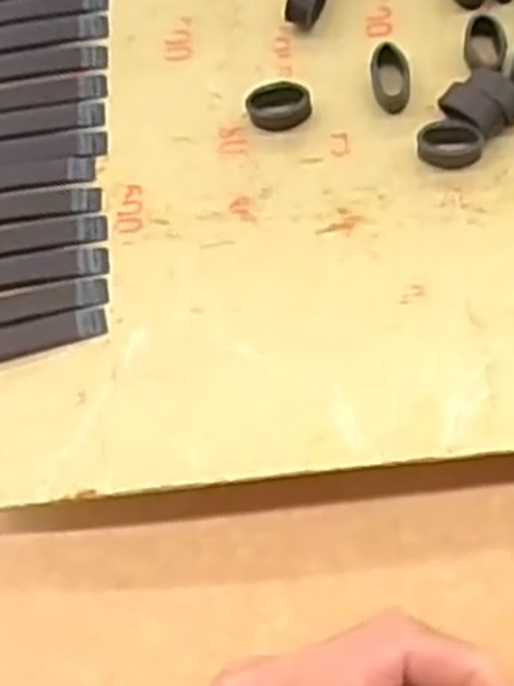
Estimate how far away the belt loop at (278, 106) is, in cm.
32.7
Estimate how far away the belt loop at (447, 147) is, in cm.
32.0
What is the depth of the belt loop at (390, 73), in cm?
32.9
